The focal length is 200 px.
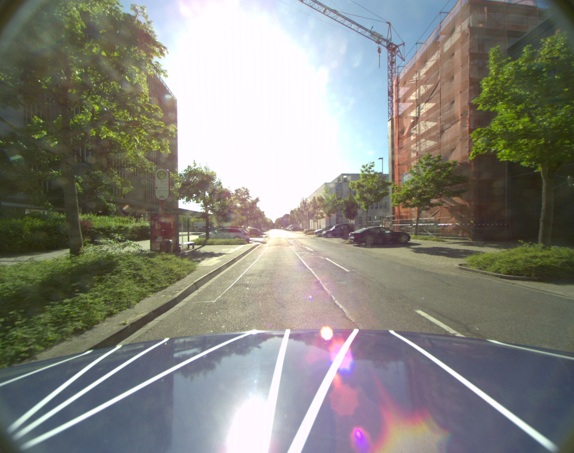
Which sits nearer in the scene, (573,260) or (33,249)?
(573,260)

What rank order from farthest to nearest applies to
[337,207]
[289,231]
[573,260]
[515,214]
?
[289,231]
[337,207]
[515,214]
[573,260]

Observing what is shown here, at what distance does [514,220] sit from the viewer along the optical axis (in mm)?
17299

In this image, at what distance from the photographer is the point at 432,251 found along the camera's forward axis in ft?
38.8

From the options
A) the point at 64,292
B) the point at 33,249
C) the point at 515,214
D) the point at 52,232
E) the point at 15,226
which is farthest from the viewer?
the point at 515,214

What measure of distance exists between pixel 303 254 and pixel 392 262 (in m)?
4.80

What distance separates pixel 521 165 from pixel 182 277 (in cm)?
1067

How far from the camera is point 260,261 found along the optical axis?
387 inches

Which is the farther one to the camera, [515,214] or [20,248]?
[515,214]

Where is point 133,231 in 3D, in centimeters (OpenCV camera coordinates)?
(-1428, 24, 1862)

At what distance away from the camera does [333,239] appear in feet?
80.0

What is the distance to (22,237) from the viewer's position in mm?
10115

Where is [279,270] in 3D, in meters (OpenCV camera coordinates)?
(-0.31, 1.55, 7.44)

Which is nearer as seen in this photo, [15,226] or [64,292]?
[64,292]

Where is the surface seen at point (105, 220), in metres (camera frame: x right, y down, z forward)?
(-16.39, -0.75, 18.13)

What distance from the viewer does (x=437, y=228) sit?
2048cm

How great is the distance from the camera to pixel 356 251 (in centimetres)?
1317

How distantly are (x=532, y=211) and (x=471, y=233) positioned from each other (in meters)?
7.10

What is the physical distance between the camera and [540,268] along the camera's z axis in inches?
215

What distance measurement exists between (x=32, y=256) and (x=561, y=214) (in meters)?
37.8

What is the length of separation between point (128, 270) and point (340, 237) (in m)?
23.7

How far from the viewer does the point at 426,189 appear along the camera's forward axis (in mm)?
17185

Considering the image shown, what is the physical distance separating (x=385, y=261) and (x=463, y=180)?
39.6ft
